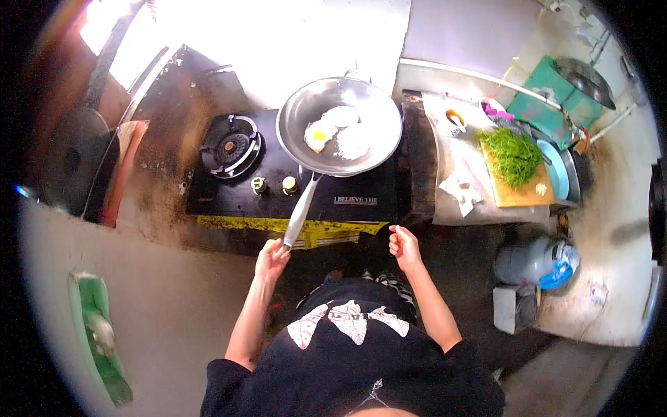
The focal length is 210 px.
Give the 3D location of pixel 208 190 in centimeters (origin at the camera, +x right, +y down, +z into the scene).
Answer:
(-49.0, -7.8, 66.9)

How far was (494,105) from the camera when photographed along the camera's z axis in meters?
0.64

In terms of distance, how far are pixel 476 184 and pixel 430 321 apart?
465mm

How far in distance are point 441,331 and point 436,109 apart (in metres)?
0.73

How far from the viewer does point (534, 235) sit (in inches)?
33.91

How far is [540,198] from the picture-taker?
22.01 inches

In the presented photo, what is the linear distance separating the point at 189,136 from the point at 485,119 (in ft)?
3.85

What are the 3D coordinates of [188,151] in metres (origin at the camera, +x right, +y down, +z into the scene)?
(-0.602, -0.236, 0.651)

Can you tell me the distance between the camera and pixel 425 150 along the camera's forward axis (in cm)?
64.1

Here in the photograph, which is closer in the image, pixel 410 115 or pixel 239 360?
pixel 239 360

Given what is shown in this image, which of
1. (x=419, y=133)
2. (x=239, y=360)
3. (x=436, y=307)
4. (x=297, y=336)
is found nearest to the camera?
(x=297, y=336)

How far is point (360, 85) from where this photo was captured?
54.3 centimetres

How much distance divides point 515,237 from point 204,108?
1.76 meters

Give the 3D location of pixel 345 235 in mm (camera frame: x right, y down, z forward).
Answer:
(18, 131, 1199)

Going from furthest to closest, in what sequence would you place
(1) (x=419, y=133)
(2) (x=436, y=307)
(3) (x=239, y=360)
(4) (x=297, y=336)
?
(1) (x=419, y=133)
(2) (x=436, y=307)
(3) (x=239, y=360)
(4) (x=297, y=336)

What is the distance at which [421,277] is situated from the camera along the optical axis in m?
0.46

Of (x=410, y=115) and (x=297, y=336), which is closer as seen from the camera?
(x=297, y=336)

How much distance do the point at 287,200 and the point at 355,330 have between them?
488 mm

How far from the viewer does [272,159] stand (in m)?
0.71

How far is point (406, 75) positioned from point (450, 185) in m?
0.45

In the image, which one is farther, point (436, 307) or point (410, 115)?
point (410, 115)

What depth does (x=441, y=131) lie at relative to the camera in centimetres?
66.1

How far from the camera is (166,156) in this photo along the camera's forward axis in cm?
55.0
